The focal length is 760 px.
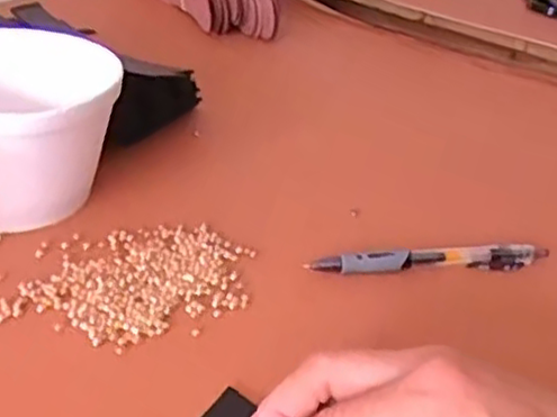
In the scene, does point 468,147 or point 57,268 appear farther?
point 468,147

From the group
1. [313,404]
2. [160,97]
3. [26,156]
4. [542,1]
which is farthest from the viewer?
[542,1]

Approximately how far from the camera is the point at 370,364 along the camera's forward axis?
0.926 feet

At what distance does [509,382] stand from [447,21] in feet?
1.765

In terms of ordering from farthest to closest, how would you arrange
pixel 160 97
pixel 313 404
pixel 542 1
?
pixel 542 1, pixel 160 97, pixel 313 404

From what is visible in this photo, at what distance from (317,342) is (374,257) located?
58 mm

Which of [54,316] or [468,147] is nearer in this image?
[54,316]

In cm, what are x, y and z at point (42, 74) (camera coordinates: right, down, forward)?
(-13.9, -7.9, 45.2)

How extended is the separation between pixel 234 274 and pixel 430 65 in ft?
1.388

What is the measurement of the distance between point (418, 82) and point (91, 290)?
1.520ft

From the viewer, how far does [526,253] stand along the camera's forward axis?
16.97 inches

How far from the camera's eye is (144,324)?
0.364 m

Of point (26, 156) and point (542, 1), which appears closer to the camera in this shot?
point (26, 156)

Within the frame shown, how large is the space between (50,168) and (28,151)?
0.020 m

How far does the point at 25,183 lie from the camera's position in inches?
15.75

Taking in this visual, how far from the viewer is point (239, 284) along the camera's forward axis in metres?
0.395

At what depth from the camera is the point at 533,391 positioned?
0.265 metres

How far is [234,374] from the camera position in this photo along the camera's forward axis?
0.342 m

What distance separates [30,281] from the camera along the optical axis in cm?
38.5

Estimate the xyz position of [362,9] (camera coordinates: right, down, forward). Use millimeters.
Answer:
(89, -210, 785)

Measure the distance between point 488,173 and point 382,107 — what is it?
0.125m

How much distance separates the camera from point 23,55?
0.454 meters

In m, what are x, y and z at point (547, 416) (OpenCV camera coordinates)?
(0.091, 0.071, 0.257)
